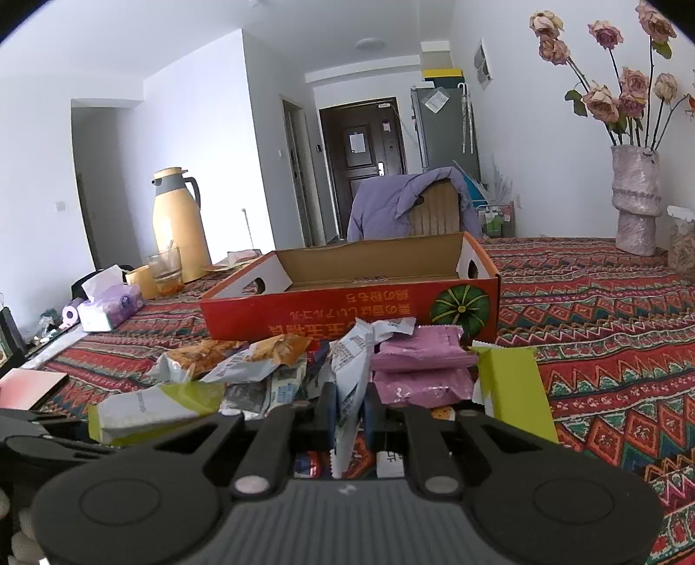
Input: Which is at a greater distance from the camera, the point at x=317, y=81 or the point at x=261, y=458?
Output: point at x=317, y=81
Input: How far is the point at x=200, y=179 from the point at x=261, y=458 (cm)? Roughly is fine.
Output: 338
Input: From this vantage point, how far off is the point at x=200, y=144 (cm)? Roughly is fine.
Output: 264
